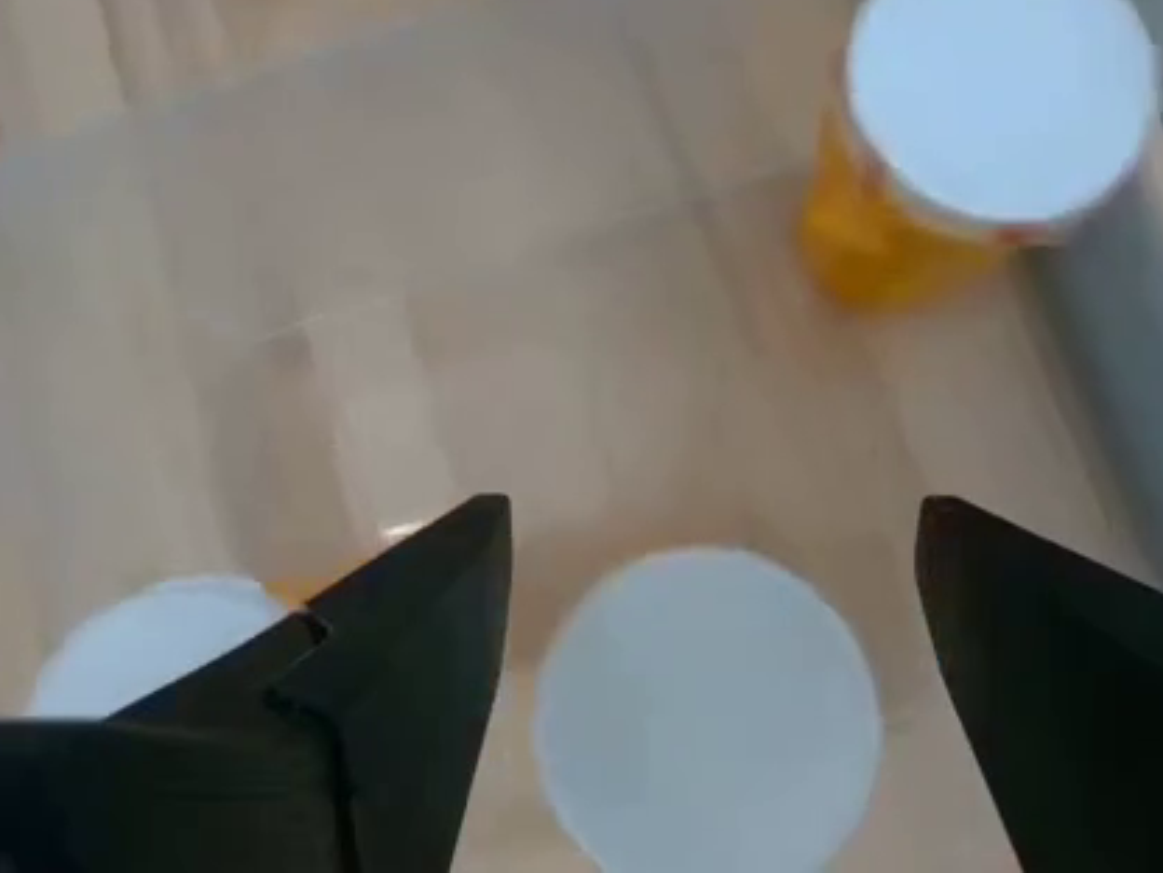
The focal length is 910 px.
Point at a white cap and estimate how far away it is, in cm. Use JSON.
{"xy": [1002, 76], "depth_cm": 12.8}
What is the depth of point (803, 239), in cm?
19.7
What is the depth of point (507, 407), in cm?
19.4
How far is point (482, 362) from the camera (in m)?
0.196
